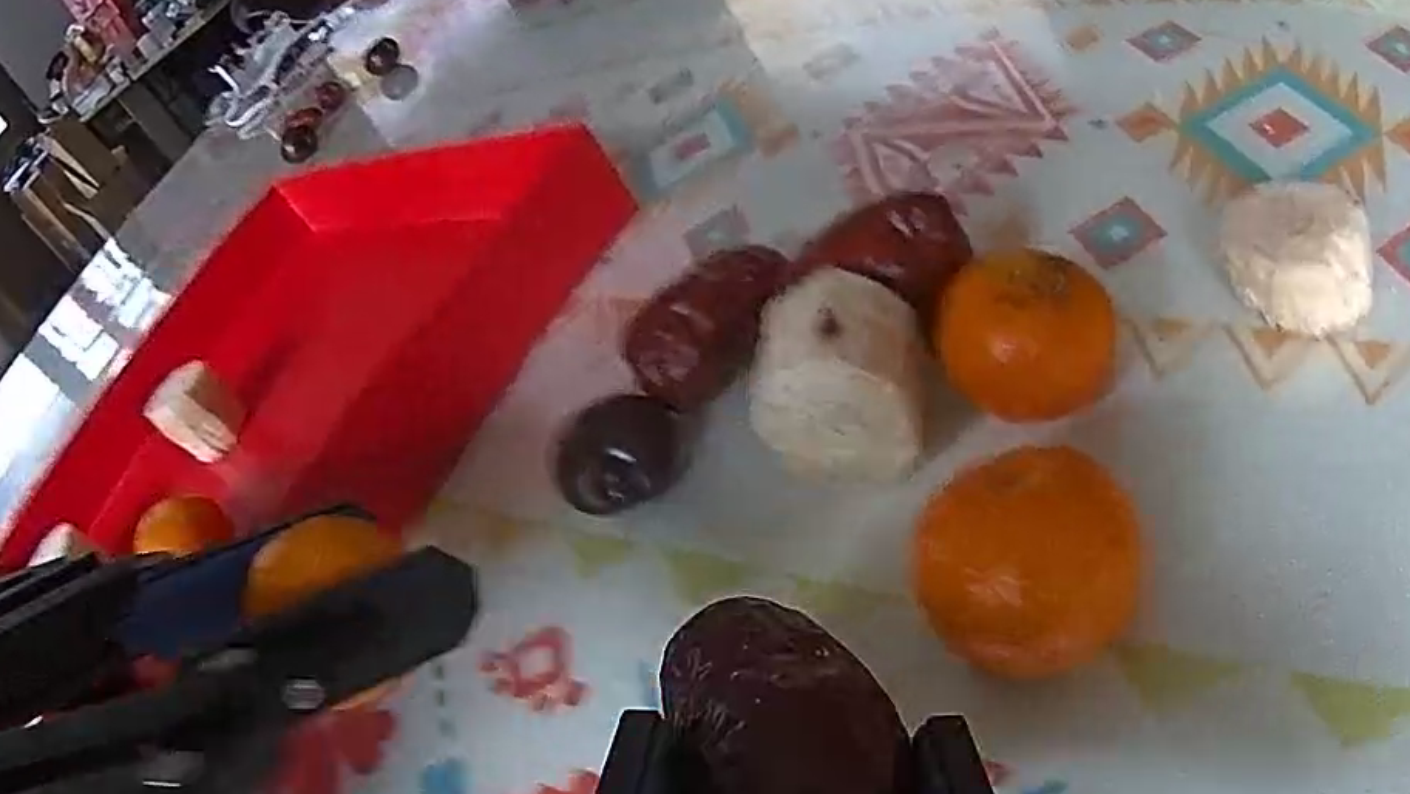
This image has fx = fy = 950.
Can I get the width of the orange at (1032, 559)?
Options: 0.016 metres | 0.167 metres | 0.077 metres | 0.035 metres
0.035 metres
